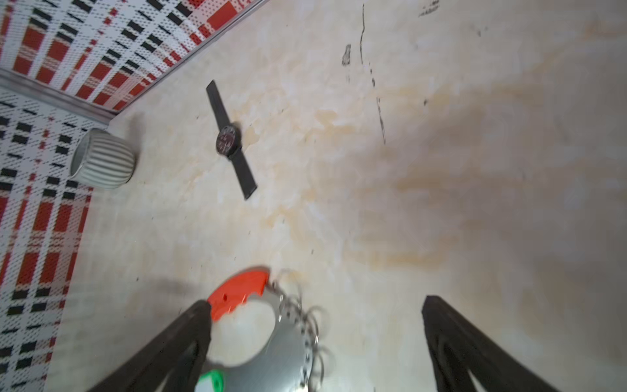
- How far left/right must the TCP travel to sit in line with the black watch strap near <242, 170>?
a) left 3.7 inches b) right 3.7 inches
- a)
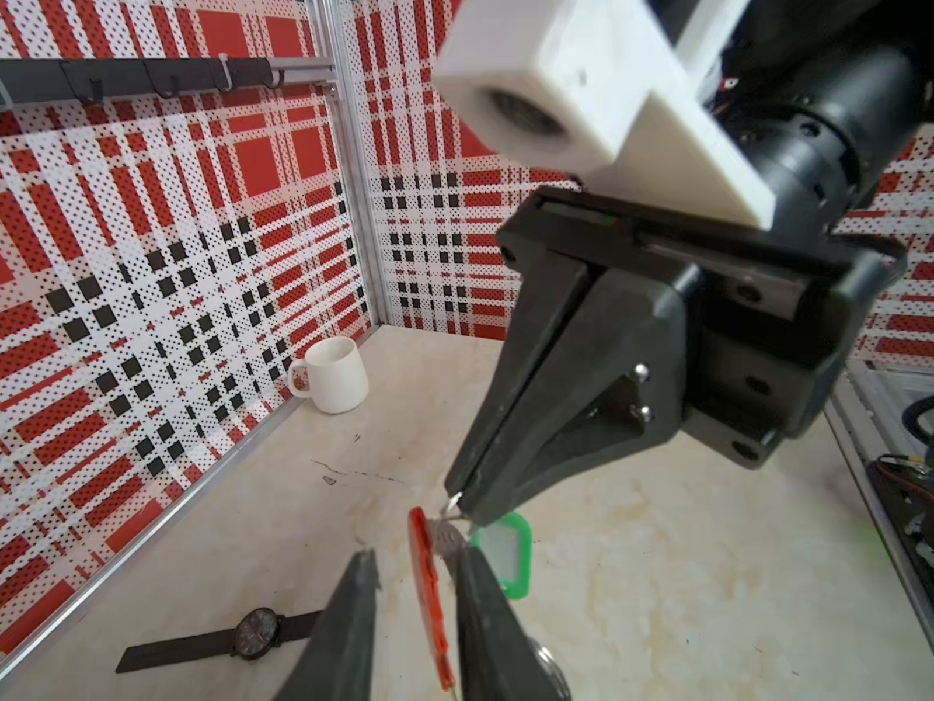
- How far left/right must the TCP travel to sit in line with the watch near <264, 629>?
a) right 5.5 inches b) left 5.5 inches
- b)
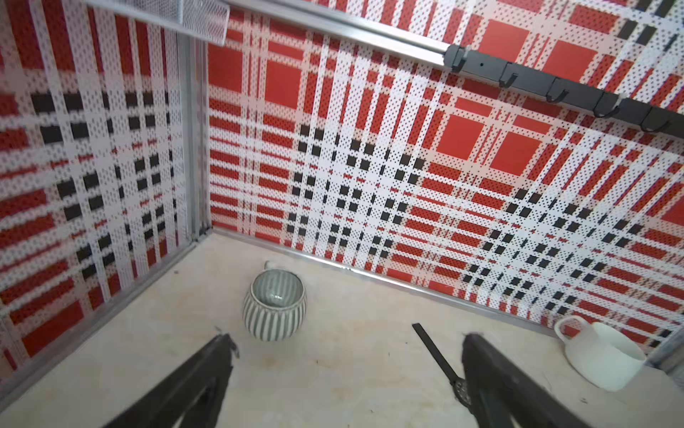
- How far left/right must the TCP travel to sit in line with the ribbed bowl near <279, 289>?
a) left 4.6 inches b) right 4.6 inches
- a)
